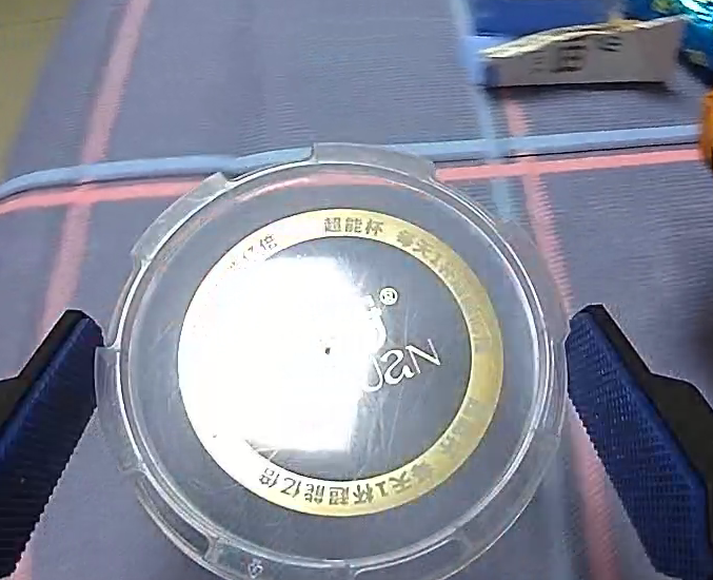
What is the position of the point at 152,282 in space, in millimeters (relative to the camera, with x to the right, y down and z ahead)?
(-38, -1, 118)

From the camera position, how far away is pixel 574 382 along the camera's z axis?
0.114 meters

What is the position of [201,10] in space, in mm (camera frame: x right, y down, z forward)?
(-71, -125, 270)

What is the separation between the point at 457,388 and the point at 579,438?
81 mm

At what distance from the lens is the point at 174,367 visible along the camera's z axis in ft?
0.374

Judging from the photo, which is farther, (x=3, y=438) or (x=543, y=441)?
(x=543, y=441)

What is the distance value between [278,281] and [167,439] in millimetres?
35

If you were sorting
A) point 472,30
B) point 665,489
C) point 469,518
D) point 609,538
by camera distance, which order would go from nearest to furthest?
point 665,489, point 469,518, point 609,538, point 472,30

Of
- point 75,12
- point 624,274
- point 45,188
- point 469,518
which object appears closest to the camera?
point 469,518

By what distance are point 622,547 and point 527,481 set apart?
2.99 inches

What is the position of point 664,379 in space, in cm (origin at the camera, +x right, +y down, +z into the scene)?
(4.7, 1.5, 9.1)

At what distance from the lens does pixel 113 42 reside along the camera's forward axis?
0.262 metres

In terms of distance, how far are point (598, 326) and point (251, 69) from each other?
191 millimetres

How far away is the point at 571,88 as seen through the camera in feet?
0.778

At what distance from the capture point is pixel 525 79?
0.231 m

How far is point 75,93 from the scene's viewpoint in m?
0.248

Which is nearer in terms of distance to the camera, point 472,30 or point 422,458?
point 422,458

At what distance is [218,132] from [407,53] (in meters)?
0.083

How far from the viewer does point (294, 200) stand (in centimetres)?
12.4

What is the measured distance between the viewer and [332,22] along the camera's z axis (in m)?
0.261

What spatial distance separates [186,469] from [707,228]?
0.186m

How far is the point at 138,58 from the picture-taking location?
256 mm

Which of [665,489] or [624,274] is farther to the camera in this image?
[624,274]
